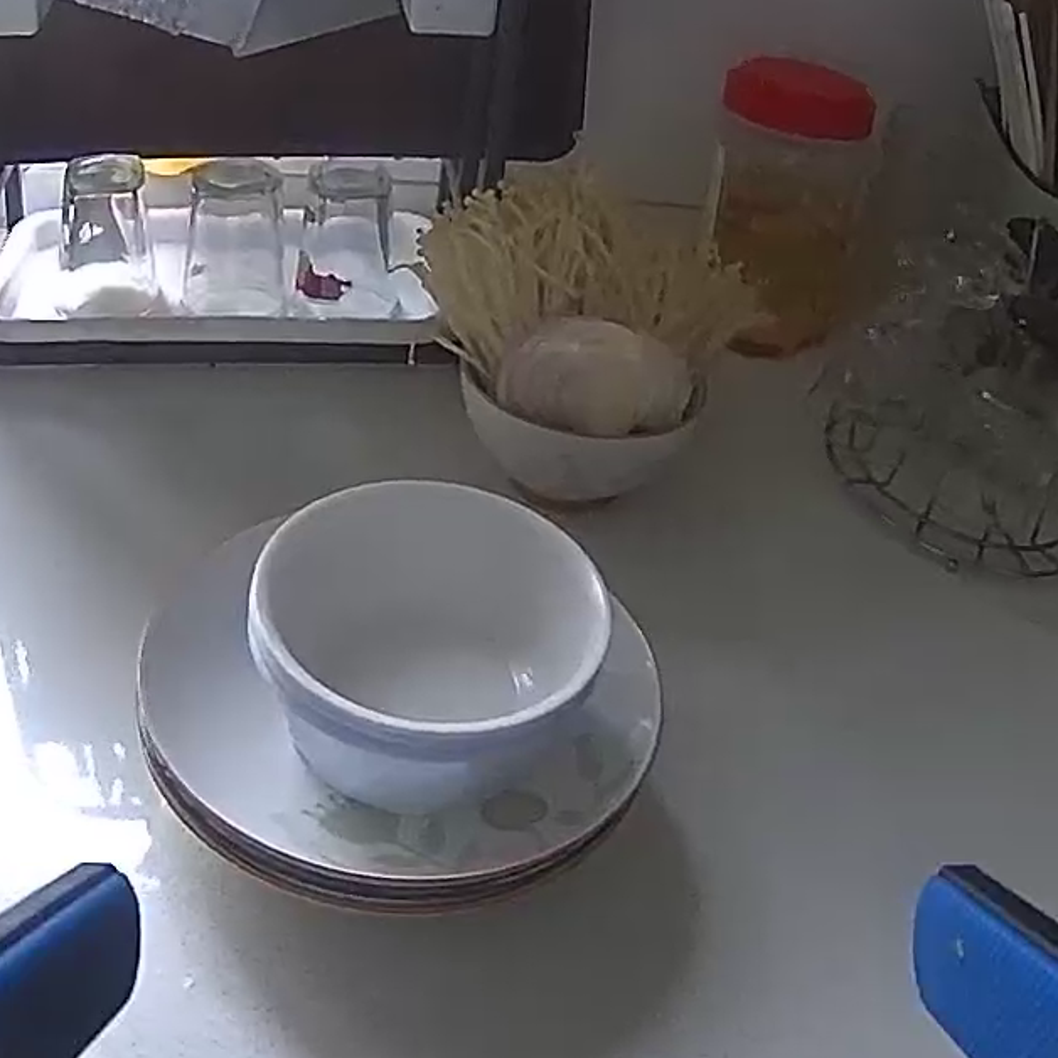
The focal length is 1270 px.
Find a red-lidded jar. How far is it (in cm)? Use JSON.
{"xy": [799, 125], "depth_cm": 69.8}
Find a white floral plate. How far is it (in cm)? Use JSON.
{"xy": [209, 725], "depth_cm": 44.0}
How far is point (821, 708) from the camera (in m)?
0.545
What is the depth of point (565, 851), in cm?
40.9
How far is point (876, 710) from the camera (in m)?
0.548
